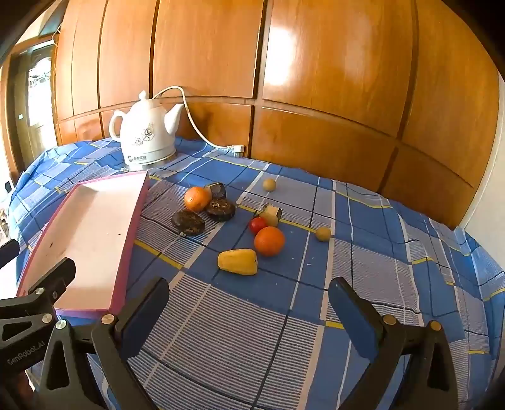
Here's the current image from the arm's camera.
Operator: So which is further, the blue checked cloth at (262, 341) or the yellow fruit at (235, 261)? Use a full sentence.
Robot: Between the blue checked cloth at (262, 341) and the yellow fruit at (235, 261), the greater distance from the camera belongs to the yellow fruit.
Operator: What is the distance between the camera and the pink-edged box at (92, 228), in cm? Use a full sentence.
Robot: The estimated depth of the pink-edged box at (92, 228) from the camera is 27.2 cm.
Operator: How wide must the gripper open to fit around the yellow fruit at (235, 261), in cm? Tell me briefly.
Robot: In reality, the yellow fruit at (235, 261) is 2.9 cm wide.
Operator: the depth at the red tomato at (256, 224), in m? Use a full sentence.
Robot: The red tomato at (256, 224) lies at roughly 0.280 m from the camera.
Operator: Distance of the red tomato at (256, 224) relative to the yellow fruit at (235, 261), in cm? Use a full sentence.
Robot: A straight line from the yellow fruit at (235, 261) to the red tomato at (256, 224) would be 7.6 cm long.
